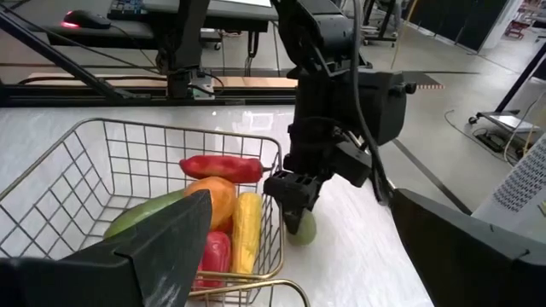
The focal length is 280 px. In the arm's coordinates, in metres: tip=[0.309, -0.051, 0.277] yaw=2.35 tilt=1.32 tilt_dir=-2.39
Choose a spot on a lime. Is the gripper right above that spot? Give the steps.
Lime: at (300, 229)
Spot straight below the gripper: below the picture
Gap right in the picture ≈ 0.055 m
Gap up in the picture ≈ 0.188 m
Picture right, in the arm's axes = (cos(yaw), sin(yaw)) = (cos(2.35), sin(2.35)) = (-0.703, 0.711)
Picture up, in the arm's axes = (-sin(yaw), cos(yaw)) = (-0.711, -0.703)
Move = gap right · picture right + gap up · picture up = 0.055 · (-0.703, 0.711) + 0.188 · (-0.711, -0.703) = (-0.172, -0.093) m
Target = tip + move = (0.309, -0.051) + (-0.172, -0.093) = (0.137, -0.144) m
Distance to move = √((-0.172)² + (-0.093)²) = 0.196 m
Lined up (within 0.02 m)? 0.196 ≥ 0.02, so no
